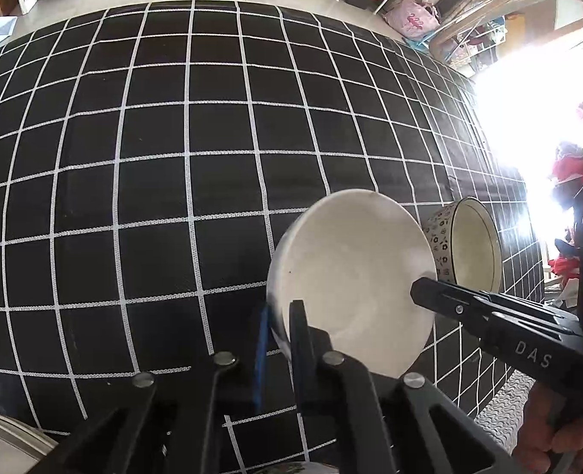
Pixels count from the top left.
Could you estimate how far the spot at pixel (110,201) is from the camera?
15.1 cm
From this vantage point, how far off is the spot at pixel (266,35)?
22.8 cm
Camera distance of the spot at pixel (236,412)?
6.3 cm
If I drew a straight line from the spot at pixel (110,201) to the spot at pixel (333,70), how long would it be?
26.0 cm
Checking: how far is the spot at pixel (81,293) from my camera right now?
13.3 cm
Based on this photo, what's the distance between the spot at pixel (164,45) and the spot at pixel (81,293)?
23.1 cm
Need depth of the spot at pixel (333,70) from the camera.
25.3 cm
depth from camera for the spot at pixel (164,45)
18.2 cm
